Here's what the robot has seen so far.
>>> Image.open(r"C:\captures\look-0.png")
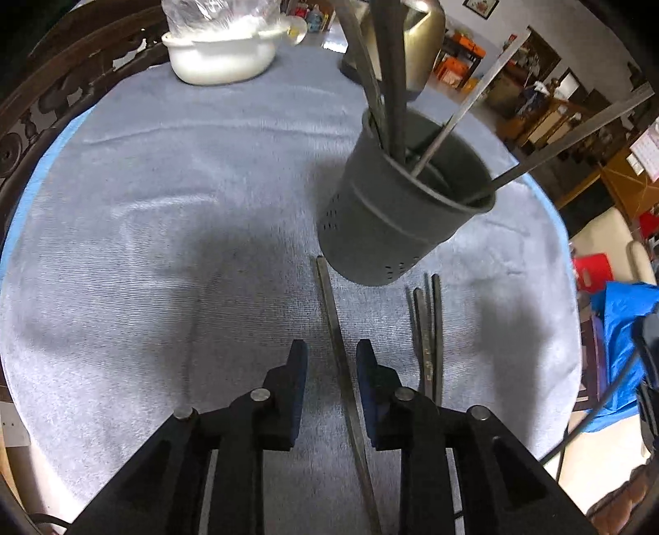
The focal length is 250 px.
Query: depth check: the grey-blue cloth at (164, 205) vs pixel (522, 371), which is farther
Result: Pixel (522, 371)
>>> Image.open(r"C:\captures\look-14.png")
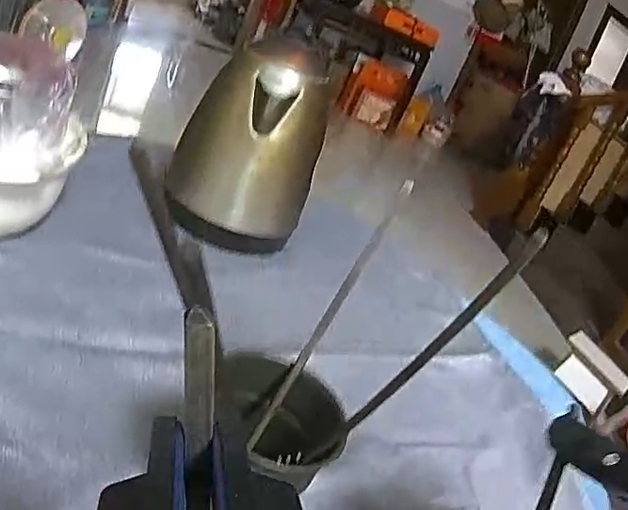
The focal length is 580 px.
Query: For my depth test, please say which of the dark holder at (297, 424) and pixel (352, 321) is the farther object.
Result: Pixel (352, 321)
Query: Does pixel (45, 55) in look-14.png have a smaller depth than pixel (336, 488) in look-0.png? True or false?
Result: False
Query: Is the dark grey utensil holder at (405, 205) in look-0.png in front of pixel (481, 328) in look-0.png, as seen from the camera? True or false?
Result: True
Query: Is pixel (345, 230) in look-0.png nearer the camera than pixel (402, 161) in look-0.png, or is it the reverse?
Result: Pixel (402, 161) in look-0.png
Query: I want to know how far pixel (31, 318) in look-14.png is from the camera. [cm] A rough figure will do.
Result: 39 cm
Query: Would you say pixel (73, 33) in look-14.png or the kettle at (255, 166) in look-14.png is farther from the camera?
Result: Pixel (73, 33) in look-14.png
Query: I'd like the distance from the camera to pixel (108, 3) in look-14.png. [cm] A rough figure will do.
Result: 372 cm
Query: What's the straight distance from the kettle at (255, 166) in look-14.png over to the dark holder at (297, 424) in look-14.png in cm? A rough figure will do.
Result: 31 cm
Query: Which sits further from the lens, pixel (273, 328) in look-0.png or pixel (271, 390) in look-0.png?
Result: Pixel (273, 328) in look-0.png
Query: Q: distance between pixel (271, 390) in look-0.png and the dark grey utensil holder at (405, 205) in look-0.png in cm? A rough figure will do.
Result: 9 cm
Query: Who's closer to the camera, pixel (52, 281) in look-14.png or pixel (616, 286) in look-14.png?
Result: Pixel (52, 281) in look-14.png
